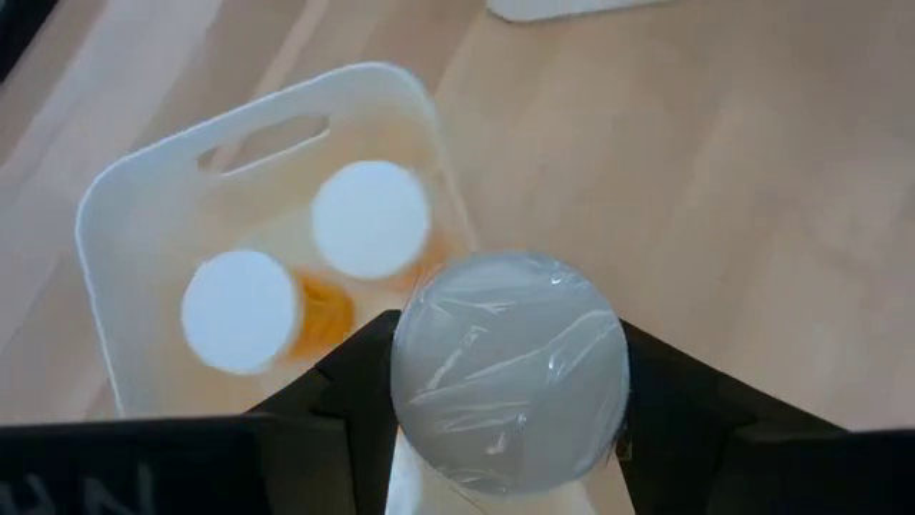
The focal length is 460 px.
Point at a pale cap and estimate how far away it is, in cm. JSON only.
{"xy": [511, 366], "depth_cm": 8.4}
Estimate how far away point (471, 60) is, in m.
0.25
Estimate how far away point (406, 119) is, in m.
0.19
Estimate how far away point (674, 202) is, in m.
0.23
